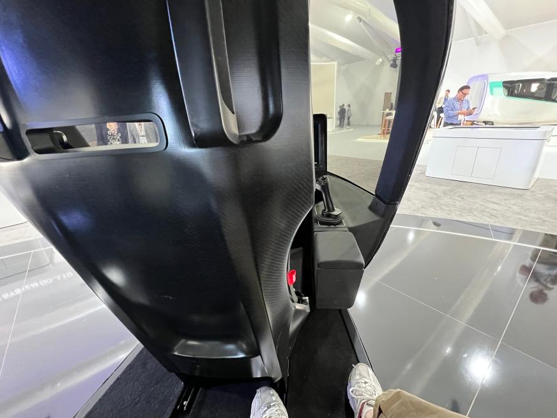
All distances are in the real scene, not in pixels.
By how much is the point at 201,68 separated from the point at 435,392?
4.38 feet

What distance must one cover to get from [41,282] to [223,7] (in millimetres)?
2386

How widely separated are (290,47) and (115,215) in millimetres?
357

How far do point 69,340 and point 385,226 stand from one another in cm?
173

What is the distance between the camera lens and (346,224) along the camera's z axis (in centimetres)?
108

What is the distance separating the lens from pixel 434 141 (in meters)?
4.41

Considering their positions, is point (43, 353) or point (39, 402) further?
point (43, 353)

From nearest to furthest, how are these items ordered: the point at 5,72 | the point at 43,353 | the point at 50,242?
the point at 5,72 < the point at 50,242 < the point at 43,353

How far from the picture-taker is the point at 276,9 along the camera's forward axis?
289 millimetres

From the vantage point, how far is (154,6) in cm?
26

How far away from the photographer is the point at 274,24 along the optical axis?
0.97ft

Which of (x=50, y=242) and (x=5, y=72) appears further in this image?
(x=50, y=242)

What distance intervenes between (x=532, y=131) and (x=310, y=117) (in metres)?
4.86

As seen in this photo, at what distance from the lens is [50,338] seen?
4.20 feet

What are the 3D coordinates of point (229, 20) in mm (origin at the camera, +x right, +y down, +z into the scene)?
(-56, -215, 280)

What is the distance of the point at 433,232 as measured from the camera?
219 centimetres

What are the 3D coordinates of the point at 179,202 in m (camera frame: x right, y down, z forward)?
(-0.15, -0.01, 0.36)

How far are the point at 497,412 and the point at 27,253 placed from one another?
358 centimetres

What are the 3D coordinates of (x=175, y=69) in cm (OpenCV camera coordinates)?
(-12, -16, 28)

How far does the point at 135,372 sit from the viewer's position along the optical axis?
1.05 metres

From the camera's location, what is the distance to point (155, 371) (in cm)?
105

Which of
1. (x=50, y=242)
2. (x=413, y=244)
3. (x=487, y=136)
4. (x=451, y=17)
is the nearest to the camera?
(x=50, y=242)
